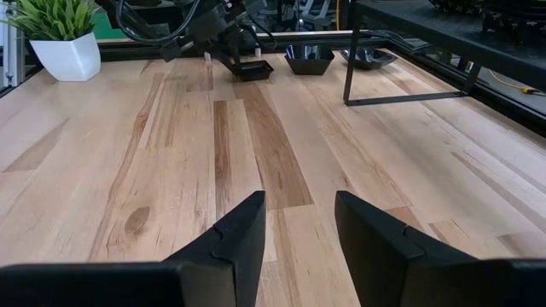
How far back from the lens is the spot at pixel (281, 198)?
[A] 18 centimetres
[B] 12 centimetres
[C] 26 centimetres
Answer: [C] 26 centimetres
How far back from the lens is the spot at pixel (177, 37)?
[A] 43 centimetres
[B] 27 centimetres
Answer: [A] 43 centimetres
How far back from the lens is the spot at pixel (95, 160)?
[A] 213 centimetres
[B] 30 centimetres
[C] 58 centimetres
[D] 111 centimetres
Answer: [B] 30 centimetres
